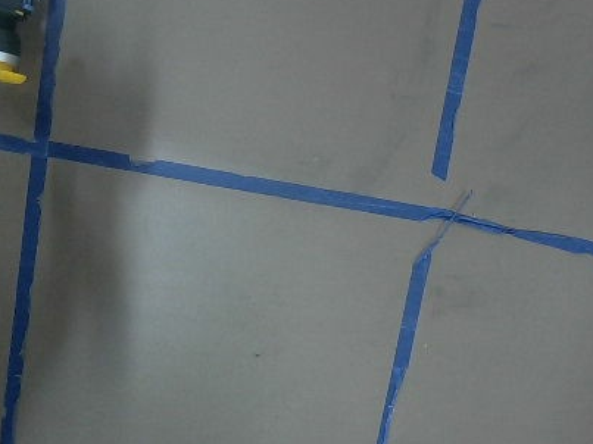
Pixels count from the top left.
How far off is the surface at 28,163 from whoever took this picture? That's 0.43 metres.
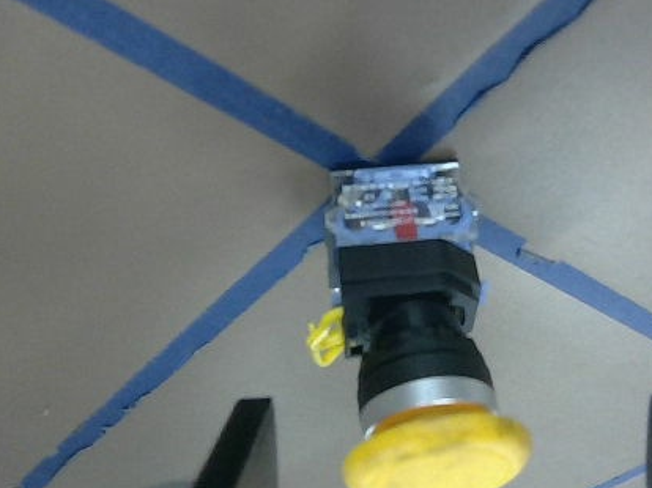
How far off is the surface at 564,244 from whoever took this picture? That's 0.22 metres.
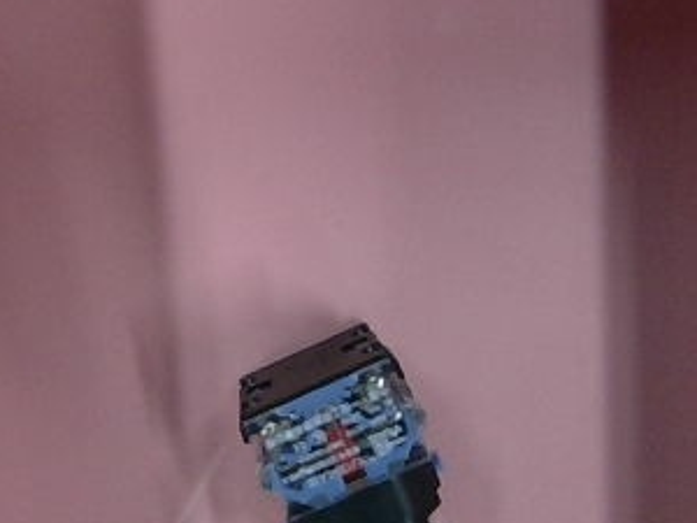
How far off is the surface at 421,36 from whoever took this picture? That's 0.24 metres.
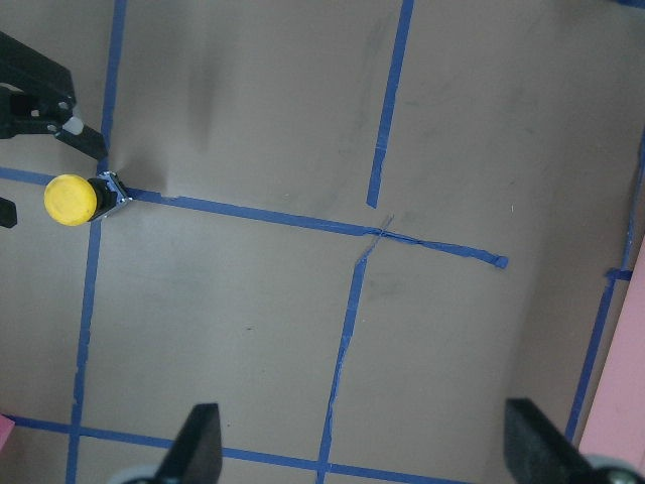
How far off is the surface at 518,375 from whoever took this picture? That's 0.45 metres.
